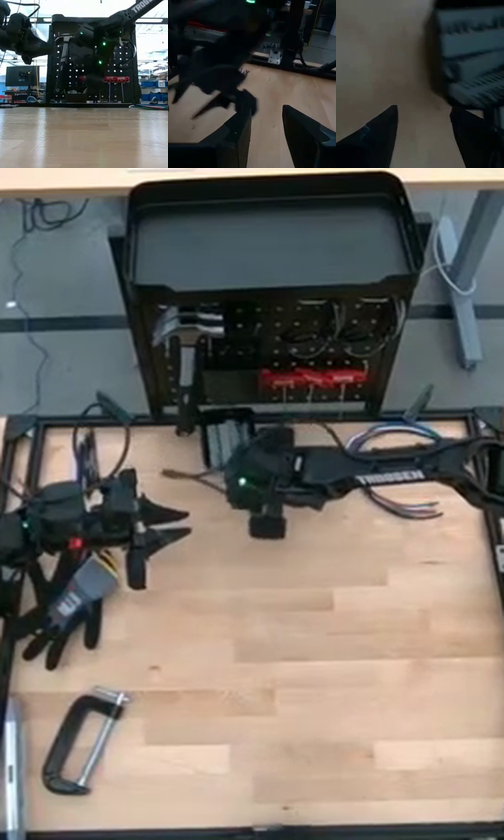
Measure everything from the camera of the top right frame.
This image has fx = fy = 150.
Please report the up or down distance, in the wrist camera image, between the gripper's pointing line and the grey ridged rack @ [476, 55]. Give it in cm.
up 3.3

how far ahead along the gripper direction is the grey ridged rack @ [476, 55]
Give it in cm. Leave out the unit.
3.9

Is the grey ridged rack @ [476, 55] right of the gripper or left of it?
right

